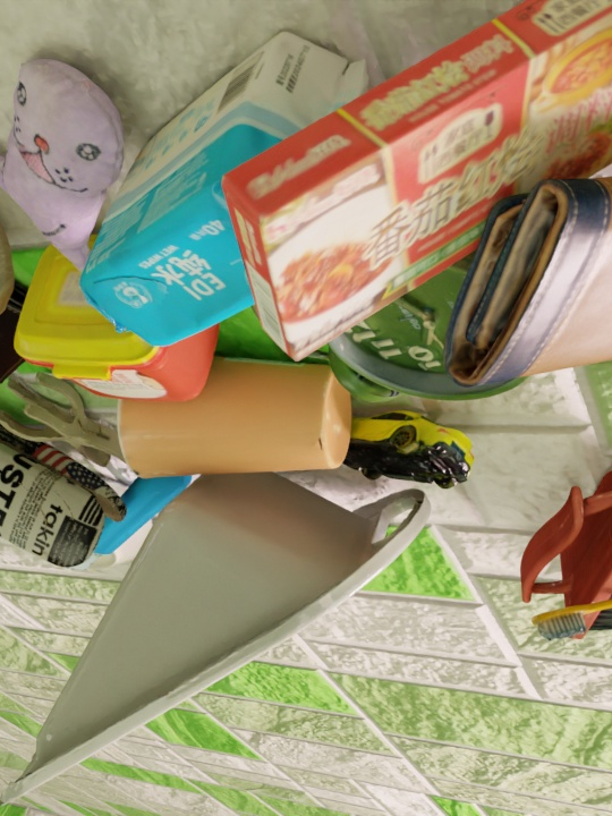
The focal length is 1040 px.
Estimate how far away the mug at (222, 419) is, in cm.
61.0
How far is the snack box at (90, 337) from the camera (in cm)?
55.8
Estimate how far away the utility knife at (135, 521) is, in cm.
81.8
